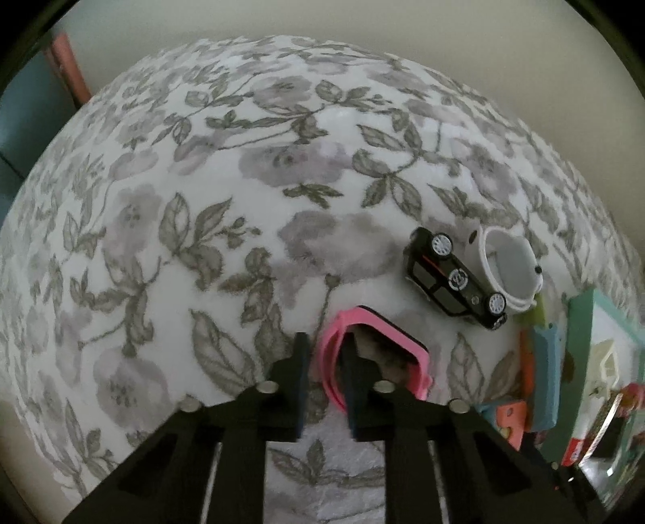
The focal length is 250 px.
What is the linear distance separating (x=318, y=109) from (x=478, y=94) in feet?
0.815

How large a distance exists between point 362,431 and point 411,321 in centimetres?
7.9

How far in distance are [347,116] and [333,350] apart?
185 millimetres

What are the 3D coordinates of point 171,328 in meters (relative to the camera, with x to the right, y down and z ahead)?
(-0.087, 0.030, 0.123)

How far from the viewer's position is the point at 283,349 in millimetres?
123

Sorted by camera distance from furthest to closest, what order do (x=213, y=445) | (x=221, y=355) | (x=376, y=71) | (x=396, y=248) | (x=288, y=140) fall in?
(x=376, y=71), (x=288, y=140), (x=396, y=248), (x=221, y=355), (x=213, y=445)

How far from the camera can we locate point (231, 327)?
125mm

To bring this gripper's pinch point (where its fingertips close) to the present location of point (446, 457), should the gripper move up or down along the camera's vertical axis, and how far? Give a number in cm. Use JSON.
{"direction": "down", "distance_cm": 2.1}

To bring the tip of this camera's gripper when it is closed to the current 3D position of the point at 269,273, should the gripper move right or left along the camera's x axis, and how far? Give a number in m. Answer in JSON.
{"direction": "left", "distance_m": 0.028}

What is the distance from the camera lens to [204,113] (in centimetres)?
18.2

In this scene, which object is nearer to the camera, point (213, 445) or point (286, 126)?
point (213, 445)

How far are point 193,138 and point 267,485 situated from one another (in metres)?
0.259

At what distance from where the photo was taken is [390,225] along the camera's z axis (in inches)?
5.80

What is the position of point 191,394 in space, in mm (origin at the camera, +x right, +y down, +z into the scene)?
(-72, 65, 113)

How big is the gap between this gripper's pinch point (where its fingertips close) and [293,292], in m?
0.031

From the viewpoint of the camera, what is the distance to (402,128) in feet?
0.581

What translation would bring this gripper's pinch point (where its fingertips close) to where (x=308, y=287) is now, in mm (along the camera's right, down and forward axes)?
(-7, -29, 3)

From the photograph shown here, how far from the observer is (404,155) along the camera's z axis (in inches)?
6.41

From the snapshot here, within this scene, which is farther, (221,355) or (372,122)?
(372,122)

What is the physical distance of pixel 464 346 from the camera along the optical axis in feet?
0.413

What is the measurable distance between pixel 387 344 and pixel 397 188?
0.101m

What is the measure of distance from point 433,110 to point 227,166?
0.207 meters

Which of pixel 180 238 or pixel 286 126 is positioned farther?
pixel 286 126

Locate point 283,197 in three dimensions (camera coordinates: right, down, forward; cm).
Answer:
(-2.4, -5.0, 15.0)

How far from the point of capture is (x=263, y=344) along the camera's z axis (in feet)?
0.406

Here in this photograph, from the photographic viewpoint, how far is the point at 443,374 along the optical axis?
121mm

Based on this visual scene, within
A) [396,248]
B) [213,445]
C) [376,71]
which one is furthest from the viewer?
[376,71]
